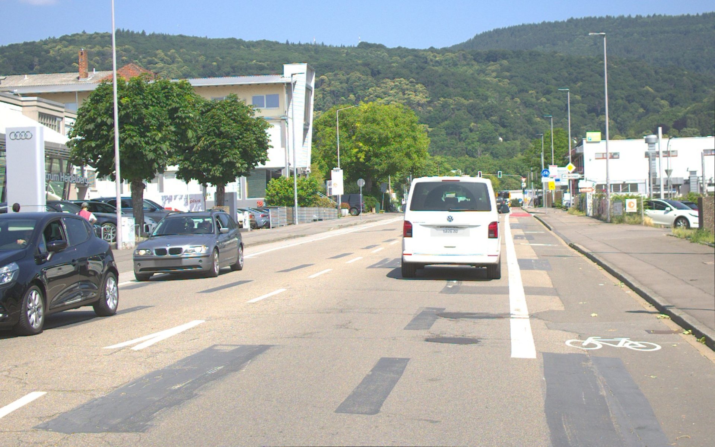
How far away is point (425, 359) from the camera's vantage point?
12.5m

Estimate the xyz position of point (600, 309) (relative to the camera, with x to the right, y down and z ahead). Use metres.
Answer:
(3.56, 1.30, 18.48)

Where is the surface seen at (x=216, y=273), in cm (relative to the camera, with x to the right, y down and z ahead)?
(-307, 120, 2824)

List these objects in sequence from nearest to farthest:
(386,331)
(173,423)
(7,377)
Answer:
(173,423) → (7,377) → (386,331)

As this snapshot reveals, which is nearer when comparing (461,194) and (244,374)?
(244,374)

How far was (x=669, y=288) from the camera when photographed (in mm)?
20494

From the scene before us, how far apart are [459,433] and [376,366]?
3256 mm

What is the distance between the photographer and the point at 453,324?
15919mm

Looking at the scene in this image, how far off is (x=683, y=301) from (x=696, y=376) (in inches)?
265

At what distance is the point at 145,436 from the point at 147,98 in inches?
1530

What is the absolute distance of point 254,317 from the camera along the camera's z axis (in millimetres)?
16731

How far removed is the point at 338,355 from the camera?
12.7m

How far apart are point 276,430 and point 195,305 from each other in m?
10.4

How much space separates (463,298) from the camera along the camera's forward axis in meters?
19.9

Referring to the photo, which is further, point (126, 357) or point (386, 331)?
point (386, 331)

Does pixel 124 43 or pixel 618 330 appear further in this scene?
pixel 124 43

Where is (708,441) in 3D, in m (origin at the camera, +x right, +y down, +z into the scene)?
(2.38, 1.49, 8.61)

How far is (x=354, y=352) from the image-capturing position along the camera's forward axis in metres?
12.9

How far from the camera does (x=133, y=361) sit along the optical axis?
39.9ft

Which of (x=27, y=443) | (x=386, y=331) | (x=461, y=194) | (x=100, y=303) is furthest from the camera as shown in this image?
(x=461, y=194)

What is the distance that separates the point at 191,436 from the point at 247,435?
392 millimetres

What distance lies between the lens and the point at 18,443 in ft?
26.7

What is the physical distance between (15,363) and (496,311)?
7.84 m
